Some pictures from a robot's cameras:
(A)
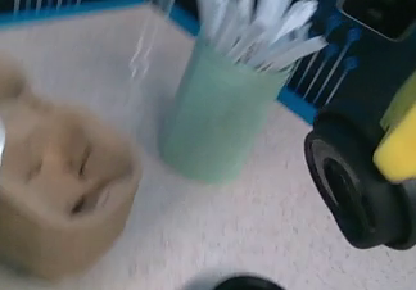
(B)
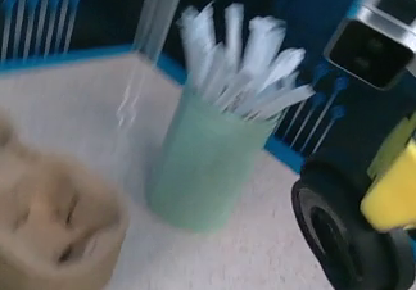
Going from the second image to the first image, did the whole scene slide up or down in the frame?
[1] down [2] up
[2]
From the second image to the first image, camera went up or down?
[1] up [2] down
[2]
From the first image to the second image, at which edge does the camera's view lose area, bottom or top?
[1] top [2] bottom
[2]
